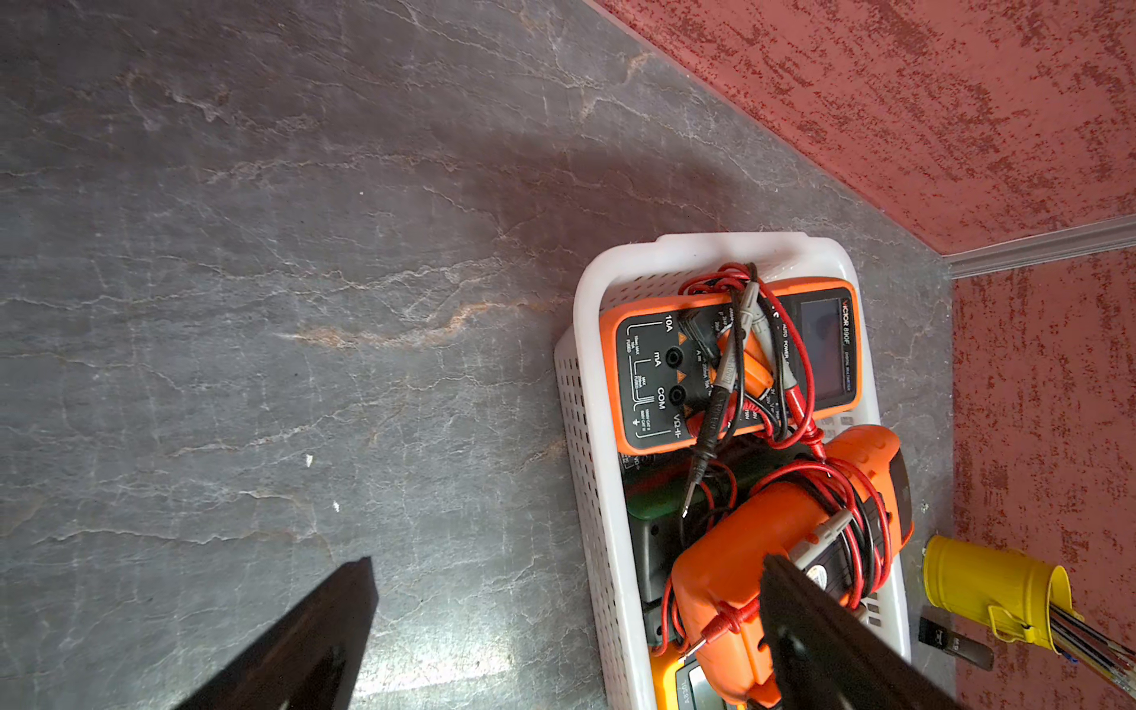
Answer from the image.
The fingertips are 17.9 cm off the table.
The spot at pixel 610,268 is 10.4 cm above the table.
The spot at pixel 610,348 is 10.1 cm above the table.
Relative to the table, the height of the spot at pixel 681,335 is 11.3 cm.
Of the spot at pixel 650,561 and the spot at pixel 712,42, the spot at pixel 650,561 is higher.
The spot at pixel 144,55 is 0.0 cm above the table.
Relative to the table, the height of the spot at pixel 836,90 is 5.4 cm.
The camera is 26.6 cm above the table.
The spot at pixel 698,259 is 10.5 cm above the table.
